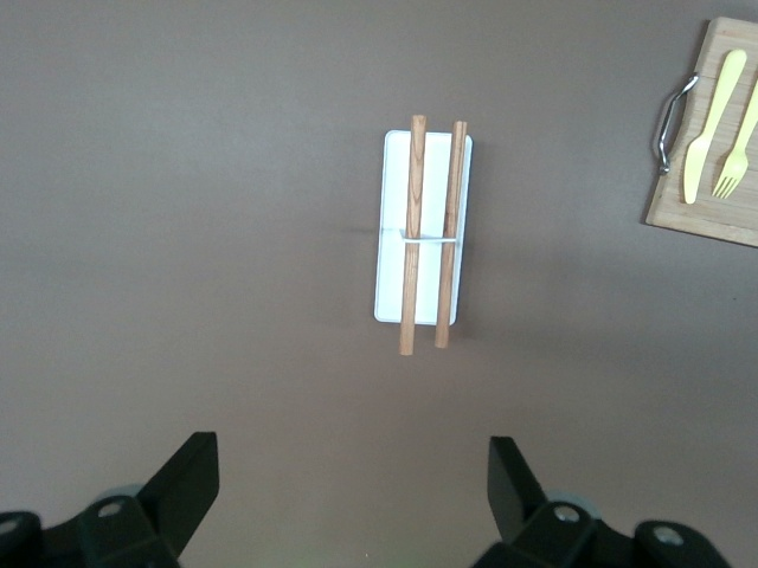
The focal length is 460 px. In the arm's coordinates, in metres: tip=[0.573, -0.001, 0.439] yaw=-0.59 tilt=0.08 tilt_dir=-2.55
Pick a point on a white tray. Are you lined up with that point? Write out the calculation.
White tray: pixel (391, 265)
Where the gripper would land: (385, 282)
Offset right in the image ≈ 0.008 m
Offset up in the image ≈ 0.022 m
Image right, in the arm's axes = (cos(yaw), sin(yaw)) = (cos(-0.59), sin(-0.59)) = (0.831, -0.556)
Image up, in the arm's axes = (-sin(yaw), cos(yaw)) = (0.556, 0.831)
Move = offset right × image right + offset up × image up = 0.008 × (0.831, -0.556) + 0.022 × (0.556, 0.831) = (0.019, 0.014) m
Target = tip + move = (0.573, -0.001) + (0.019, 0.014) = (0.592, 0.013) m
Distance to move = √(0.019² + 0.014²) = 0.024 m
Lined up (within 0.02 m)? 0.024 ≥ 0.02, so no
